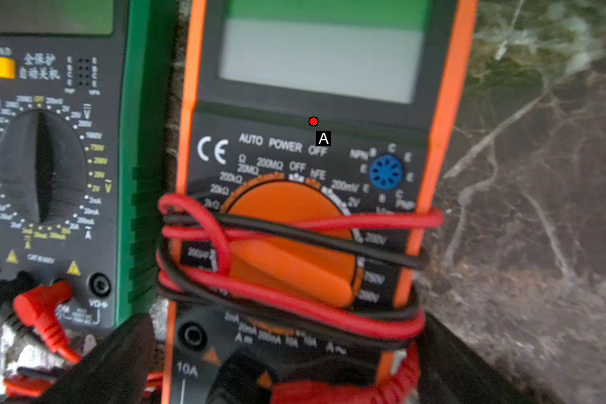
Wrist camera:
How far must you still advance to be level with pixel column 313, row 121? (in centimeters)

about 1.2 cm

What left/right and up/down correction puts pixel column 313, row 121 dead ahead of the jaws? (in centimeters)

right: 0.9 cm, then up: 6.7 cm

